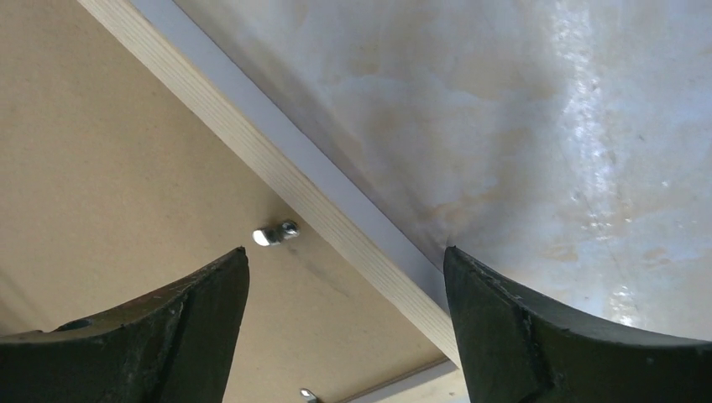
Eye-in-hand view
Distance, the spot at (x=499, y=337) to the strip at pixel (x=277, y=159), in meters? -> 0.091 meters
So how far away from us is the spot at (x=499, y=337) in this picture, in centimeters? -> 9.3 centimeters
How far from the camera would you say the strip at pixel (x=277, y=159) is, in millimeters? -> 132 millimeters
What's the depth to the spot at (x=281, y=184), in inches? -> 5.4 inches
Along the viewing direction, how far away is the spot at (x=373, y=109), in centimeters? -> 13.2 centimeters
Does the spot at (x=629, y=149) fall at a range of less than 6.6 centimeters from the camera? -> no
